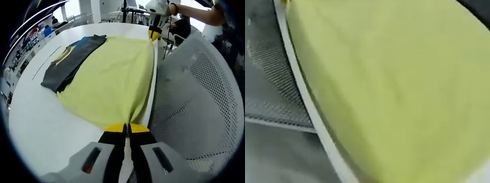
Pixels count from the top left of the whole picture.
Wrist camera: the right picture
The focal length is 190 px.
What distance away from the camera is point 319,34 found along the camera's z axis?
0.673 feet

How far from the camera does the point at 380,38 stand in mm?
190

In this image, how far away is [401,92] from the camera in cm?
15.3

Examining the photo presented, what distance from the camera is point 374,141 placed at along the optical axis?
0.130 m

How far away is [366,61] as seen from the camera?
175 millimetres

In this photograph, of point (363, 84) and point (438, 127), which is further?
point (363, 84)

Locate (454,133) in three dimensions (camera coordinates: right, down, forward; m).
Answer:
(0.065, 0.032, 0.128)

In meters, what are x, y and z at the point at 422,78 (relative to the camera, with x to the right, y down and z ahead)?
(0.047, -0.012, 0.158)

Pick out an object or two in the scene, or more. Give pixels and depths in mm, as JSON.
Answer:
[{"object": "yellow garment", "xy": [404, 61], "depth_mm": 170}]

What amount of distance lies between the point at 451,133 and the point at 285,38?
250 mm

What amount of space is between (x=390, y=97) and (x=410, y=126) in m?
0.030

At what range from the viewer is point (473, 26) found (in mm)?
186

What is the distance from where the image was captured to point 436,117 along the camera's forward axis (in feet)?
0.452

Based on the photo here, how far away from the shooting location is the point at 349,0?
0.237 meters

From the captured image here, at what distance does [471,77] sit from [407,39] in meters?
0.075

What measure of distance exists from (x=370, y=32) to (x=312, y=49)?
65 mm

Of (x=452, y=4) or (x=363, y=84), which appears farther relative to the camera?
(x=452, y=4)

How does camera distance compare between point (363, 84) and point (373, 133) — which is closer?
point (373, 133)
